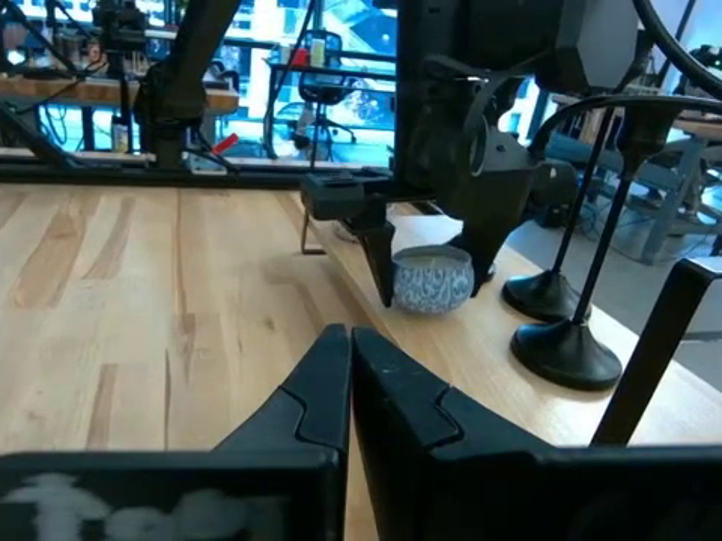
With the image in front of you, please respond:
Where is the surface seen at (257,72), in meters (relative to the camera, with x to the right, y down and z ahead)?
(-0.775, -1.483, 3.601)

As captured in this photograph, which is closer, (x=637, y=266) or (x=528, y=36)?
(x=528, y=36)

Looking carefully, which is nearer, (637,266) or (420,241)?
(420,241)

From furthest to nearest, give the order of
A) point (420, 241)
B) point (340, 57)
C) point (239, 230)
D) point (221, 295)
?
1. point (340, 57)
2. point (239, 230)
3. point (420, 241)
4. point (221, 295)

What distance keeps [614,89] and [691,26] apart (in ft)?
13.964

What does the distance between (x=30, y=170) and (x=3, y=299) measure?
336mm

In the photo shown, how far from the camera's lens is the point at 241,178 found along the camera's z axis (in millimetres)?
730

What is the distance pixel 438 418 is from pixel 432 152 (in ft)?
0.833

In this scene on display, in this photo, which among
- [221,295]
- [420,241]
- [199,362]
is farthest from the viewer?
[420,241]

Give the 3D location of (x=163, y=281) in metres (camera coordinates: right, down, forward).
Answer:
(-0.186, 0.011, 0.445)

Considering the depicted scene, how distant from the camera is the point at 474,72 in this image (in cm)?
27.9

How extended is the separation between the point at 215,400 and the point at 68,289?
199 millimetres

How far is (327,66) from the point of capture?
375.9 cm

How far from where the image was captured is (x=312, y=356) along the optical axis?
8.8 cm

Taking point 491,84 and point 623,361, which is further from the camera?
point 623,361

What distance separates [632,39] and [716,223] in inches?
153.53

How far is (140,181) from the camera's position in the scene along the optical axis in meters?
0.678

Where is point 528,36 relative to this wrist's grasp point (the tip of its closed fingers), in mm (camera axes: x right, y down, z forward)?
(84, -137, 146)

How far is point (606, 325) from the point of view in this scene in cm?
39.5

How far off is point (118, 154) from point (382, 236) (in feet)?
1.954

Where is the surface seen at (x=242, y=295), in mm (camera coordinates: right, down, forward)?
(-110, 23, 445)

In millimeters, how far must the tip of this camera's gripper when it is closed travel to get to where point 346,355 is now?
21

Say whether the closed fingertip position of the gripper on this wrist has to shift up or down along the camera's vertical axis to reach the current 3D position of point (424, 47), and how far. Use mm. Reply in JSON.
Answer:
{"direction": "up", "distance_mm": 150}

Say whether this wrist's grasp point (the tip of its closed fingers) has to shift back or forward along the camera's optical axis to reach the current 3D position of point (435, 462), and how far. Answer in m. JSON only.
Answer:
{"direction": "back", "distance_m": 0.052}

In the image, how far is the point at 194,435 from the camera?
0.944ft

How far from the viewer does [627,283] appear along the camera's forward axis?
2831 millimetres

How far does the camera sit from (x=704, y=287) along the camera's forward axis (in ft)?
0.479
